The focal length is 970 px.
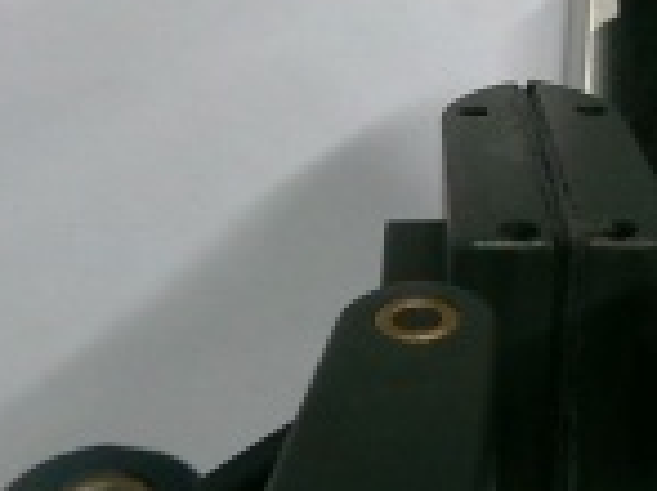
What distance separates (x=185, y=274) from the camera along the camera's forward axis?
0.105 metres

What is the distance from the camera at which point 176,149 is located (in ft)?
0.363

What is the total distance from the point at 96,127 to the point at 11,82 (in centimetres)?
1.0

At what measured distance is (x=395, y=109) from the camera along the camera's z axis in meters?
0.111

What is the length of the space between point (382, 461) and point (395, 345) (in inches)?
0.53

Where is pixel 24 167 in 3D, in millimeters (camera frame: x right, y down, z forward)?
(-31, -8, 107)

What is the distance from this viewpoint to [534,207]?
0.279 ft

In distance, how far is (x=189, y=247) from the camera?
107mm

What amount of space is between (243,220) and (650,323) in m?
0.048

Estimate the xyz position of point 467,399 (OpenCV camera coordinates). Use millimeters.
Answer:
(10, 11, 67)

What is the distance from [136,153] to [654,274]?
58 millimetres

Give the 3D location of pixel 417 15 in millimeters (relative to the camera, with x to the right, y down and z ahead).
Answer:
(12, -30, 124)

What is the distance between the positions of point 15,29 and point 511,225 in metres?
0.062

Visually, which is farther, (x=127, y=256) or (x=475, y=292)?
(x=127, y=256)

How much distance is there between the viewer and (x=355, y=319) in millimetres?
78

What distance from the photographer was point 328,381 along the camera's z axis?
2.75 inches

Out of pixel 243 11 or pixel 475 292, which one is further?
pixel 243 11

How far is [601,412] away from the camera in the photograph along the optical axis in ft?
0.273

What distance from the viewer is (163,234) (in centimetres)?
10.7

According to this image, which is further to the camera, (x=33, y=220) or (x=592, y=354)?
(x=33, y=220)

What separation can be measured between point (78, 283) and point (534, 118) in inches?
2.01
